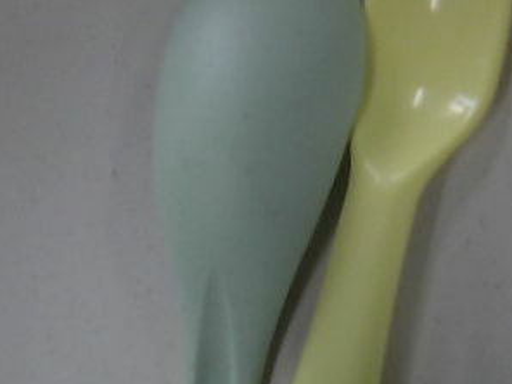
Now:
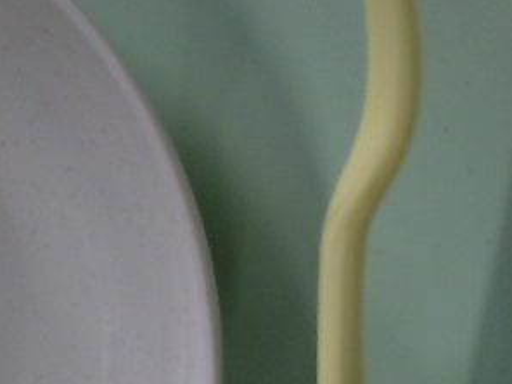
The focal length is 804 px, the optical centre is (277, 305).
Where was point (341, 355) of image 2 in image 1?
out of view
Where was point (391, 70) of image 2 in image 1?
out of view
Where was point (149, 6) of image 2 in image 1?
out of view
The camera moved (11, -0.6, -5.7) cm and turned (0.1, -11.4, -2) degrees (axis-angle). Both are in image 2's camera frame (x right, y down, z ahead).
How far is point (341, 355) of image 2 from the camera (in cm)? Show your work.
Match in image 1: out of view, so can't triangulate
Depth ≈ 14.4 cm
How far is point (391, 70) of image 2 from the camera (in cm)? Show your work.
Match in image 1: out of view, so can't triangulate
Depth ≈ 15.2 cm
